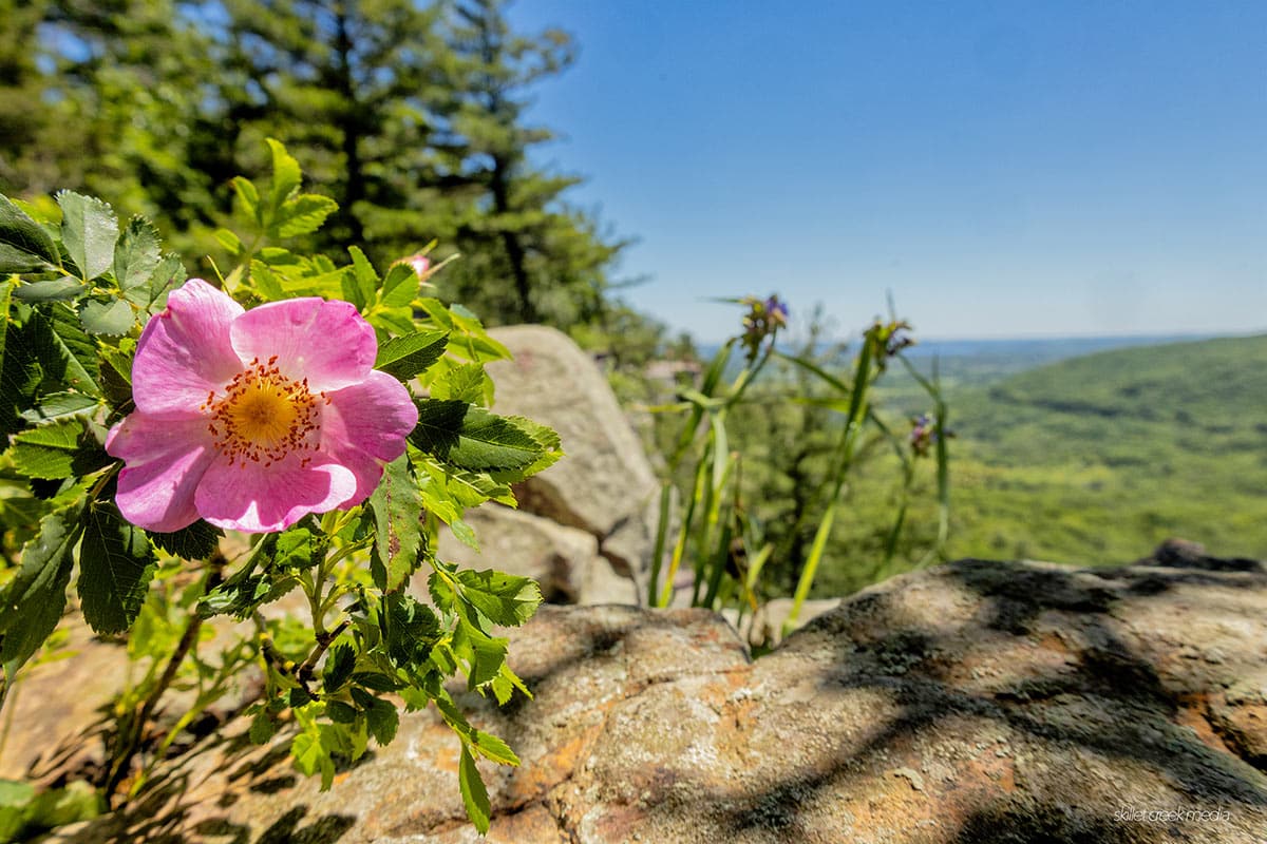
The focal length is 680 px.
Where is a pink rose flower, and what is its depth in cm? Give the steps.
Pixel: (254, 413)
Endpoints: (106, 443), (401, 385)
Apparent size = √((401 − 106)² + (443 − 385)²) = 301 px
Real size ≈ 5.1 cm
Depth = focal length × real size / apparent size = 680 × 5.1 / 301 = 11.5 cm
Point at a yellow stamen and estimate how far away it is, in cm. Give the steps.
Pixel: (264, 416)
Endpoints: (208, 424), (324, 398)
Apparent size = √((324 − 208)² + (424 − 398)²) = 119 px
Real size ≈ 2.1 cm
Depth = focal length × real size / apparent size = 680 × 2.1 / 119 = 12.0 cm
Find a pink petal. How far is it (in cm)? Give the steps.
Pixel: (271, 493)
Endpoints: (194, 501), (355, 481)
Apparent size = √((355 − 194)² + (501 − 481)²) = 162 px
Real size ≈ 2.7 cm
Depth = focal length × real size / apparent size = 680 × 2.7 / 162 = 11.3 cm
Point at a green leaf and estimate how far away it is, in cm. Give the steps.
Pixel: (395, 526)
Endpoints: (392, 591), (401, 455)
Apparent size = √((401 − 392)² + (591 − 455)²) = 136 px
Real size ≈ 2.3 cm
Depth = focal length × real size / apparent size = 680 × 2.3 / 136 = 11.5 cm
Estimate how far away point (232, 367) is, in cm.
11.8
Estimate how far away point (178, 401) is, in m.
0.113
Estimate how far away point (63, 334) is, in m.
0.120
